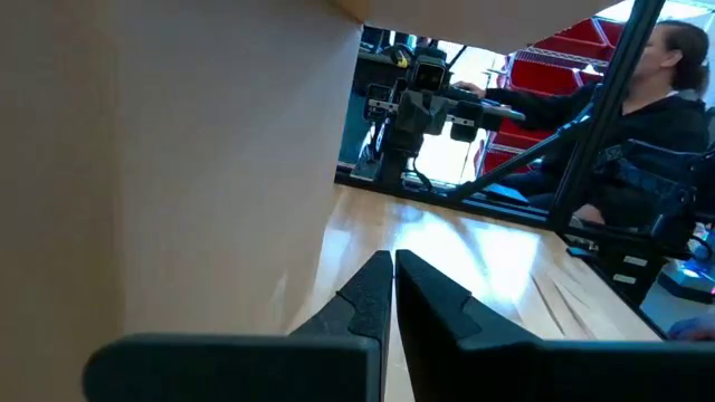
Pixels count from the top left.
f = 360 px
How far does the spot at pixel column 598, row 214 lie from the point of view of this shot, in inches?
roughly 30.4 in

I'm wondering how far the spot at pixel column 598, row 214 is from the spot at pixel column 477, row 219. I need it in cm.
roughly 31.5 cm

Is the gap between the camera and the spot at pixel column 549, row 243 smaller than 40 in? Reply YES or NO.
YES

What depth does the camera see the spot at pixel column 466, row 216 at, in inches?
roughly 26.7 in

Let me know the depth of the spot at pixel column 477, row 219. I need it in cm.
roughly 66.5 cm

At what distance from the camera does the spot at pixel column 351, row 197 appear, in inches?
roughly 25.0 in

